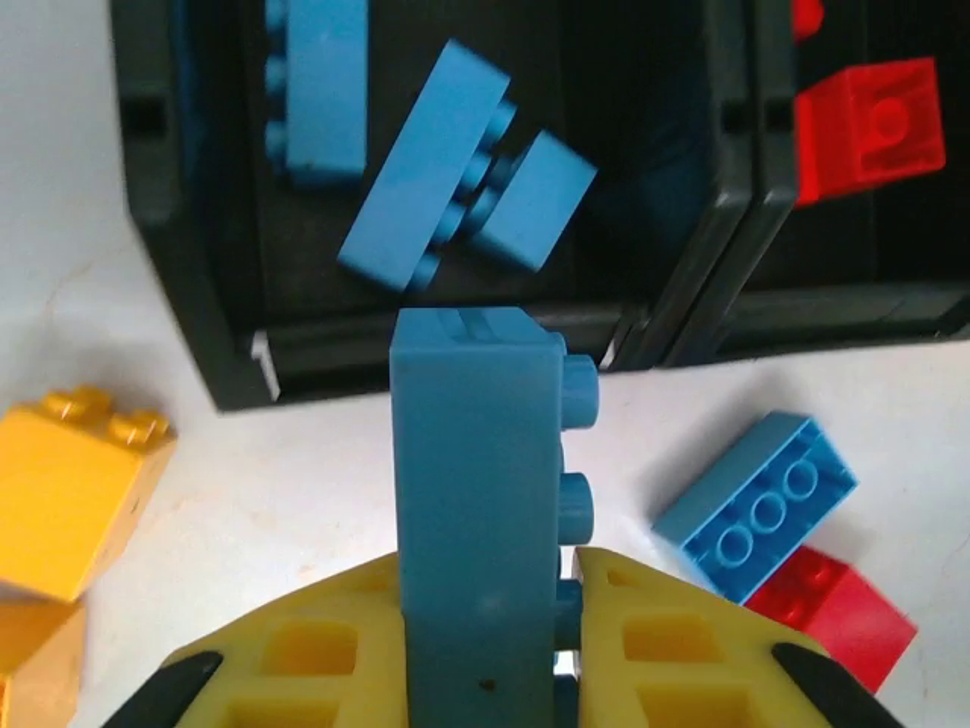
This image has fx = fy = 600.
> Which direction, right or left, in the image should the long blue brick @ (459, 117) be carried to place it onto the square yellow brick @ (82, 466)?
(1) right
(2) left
2
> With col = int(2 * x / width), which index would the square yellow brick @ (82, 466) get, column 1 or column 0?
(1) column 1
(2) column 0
2
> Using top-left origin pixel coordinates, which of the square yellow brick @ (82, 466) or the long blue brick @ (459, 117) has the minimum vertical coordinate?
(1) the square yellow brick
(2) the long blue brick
2
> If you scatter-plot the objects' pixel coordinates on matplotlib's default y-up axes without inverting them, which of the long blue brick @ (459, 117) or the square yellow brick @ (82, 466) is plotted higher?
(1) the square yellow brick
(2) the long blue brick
1
